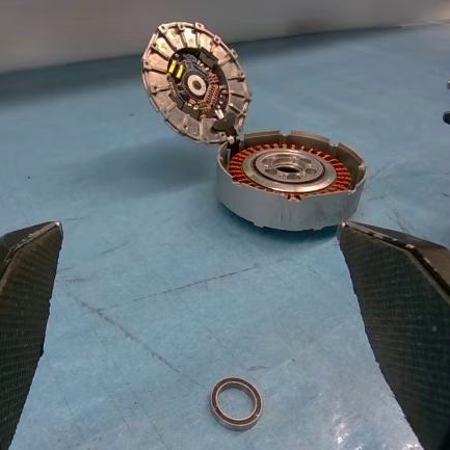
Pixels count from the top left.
Is the lid located at (193, 80)'s width bigger than 54 mm? Format: JSON -> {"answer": true}
What depth does the camera see the lid located at (193, 80) at, in mm? Format: JSON -> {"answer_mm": 299}
